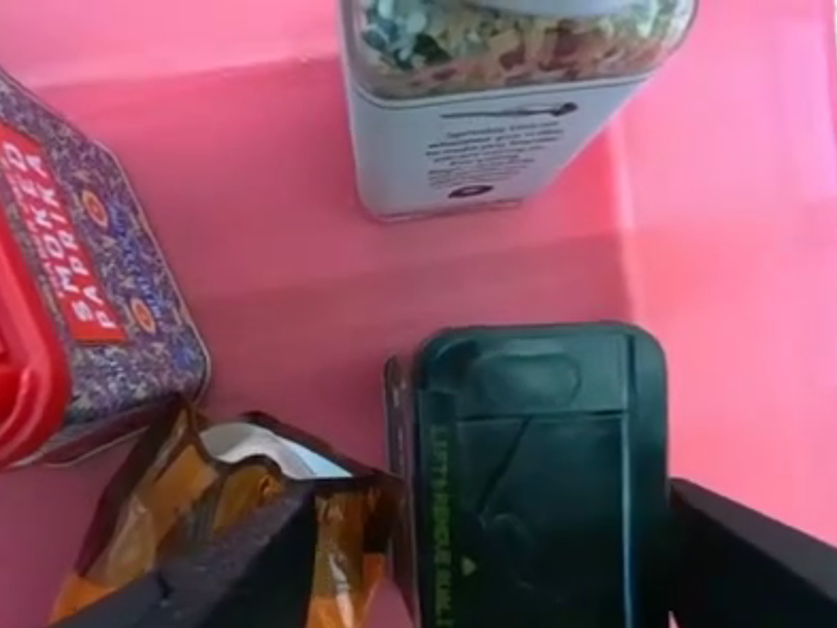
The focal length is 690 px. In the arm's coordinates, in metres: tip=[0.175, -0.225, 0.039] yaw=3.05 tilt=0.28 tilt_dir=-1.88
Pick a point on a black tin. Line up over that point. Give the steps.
Black tin: pixel (542, 529)
Spot straight below the gripper: (487, 507)
Gap right in the image ~ 0.002 m
Gap up in the image ~ 0.005 m (measured parallel to the ground, though from here the point appears below the landing spot)
Image right, in the arm's axes = (cos(yaw), sin(yaw)) = (cos(3.05), sin(3.05)) = (-0.996, 0.091)
Image up, in the arm's axes = (-sin(yaw), cos(yaw)) = (-0.091, -0.996)
Move = gap right * image right + gap up * image up = 0.002 * (-0.996, 0.091) + 0.005 * (-0.091, -0.996) = (-0.002, -0.005) m
Goal = tip + move = (0.175, -0.225) + (-0.002, -0.005) = (0.173, -0.230) m
Length of the move = sqrt((-0.002)**2 + (-0.005)**2) = 0.005 m
Lined up before moving (within 0.02 m)? 0.005 < 0.02, so yes
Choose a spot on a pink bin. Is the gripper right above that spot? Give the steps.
Pink bin: pixel (759, 252)
Spot straight below the gripper: (487, 507)
Gap right in the image ~ 0.074 m
Gap up in the image ~ 0.047 m
Image right, in the arm's axes = (cos(yaw), sin(yaw)) = (cos(3.05), sin(3.05)) = (-0.996, 0.091)
Image up, in the arm's axes = (-sin(yaw), cos(yaw)) = (-0.091, -0.996)
Move = gap right * image right + gap up * image up = 0.074 * (-0.996, 0.091) + 0.047 * (-0.091, -0.996) = (-0.078, -0.040) m
Goal = tip + move = (0.175, -0.225) + (-0.078, -0.040) = (0.097, -0.265) m
Length of the move = sqrt((-0.078)**2 + (-0.040)**2) = 0.088 m
Lined up (within 0.02 m)? 0.088 >= 0.02, so no
